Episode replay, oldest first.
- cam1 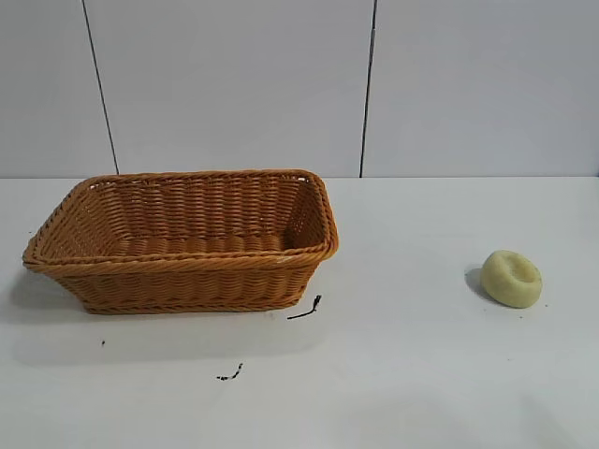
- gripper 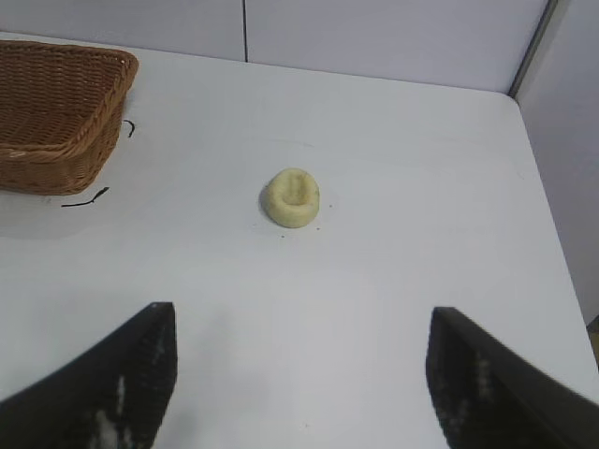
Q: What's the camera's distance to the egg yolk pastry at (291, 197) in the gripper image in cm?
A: 47.6
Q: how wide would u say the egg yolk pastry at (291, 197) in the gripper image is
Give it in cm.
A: 6.1
